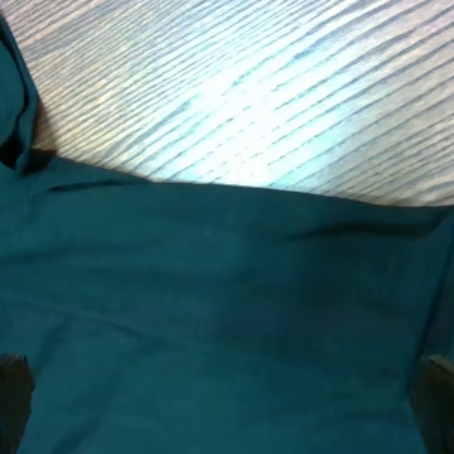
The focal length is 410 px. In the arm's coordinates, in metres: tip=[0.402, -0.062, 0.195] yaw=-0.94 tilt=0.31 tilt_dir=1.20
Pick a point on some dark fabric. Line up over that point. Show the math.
Dark fabric: at (222, 314)
Where the gripper would land: (271, 229)
Offset right in the image ≈ -0.035 m
Offset up in the image ≈ -0.067 m
Image right, in the arm's axes = (cos(yaw), sin(yaw)) = (cos(-0.94), sin(-0.94)) = (0.590, -0.808)
Image up, in the arm's axes = (-sin(yaw), cos(yaw)) = (0.808, 0.590)
Move = offset right * image right + offset up * image up = -0.035 * (0.590, -0.808) + (-0.067) * (0.808, 0.590) = (-0.075, -0.011) m
Goal = tip + move = (0.402, -0.062) + (-0.075, -0.011) = (0.327, -0.073) m
Length of the move = sqrt((-0.075)^2 + (-0.011)^2) = 0.076 m
Lined up before moving (within 0.02 m)? 0.076 >= 0.02, so no
